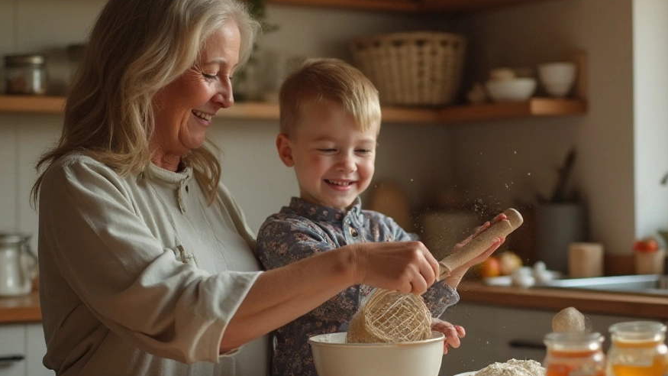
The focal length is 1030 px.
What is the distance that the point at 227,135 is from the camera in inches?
150

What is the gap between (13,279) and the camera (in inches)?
128

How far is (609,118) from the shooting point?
3.50 meters

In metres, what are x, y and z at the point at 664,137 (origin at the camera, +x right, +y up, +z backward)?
(1.12, 0.17, -3.47)

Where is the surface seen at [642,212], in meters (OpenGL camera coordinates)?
(1.03, -0.08, -3.43)

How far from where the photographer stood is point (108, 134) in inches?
68.8

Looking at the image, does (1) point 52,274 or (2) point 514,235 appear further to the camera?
(2) point 514,235

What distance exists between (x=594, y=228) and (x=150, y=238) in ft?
7.81

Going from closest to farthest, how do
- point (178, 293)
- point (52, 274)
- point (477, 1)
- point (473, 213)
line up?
1. point (178, 293)
2. point (52, 274)
3. point (473, 213)
4. point (477, 1)

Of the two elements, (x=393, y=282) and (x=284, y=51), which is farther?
(x=284, y=51)

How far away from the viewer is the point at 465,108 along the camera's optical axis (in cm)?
383

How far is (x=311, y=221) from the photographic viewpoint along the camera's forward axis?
1972 mm

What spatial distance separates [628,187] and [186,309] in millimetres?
2367

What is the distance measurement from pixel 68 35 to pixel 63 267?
6.97ft

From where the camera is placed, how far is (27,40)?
350 centimetres

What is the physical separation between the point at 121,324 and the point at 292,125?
25.7 inches

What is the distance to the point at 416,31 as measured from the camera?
4.22 metres

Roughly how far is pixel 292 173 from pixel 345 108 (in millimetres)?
2056

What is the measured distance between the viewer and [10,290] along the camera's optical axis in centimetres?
323

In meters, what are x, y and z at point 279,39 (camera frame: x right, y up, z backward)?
(-0.21, 0.56, -3.89)

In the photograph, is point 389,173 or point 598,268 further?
point 389,173

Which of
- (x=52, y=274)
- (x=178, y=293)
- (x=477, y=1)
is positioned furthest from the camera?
(x=477, y=1)

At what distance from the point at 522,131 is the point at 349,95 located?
6.82 ft
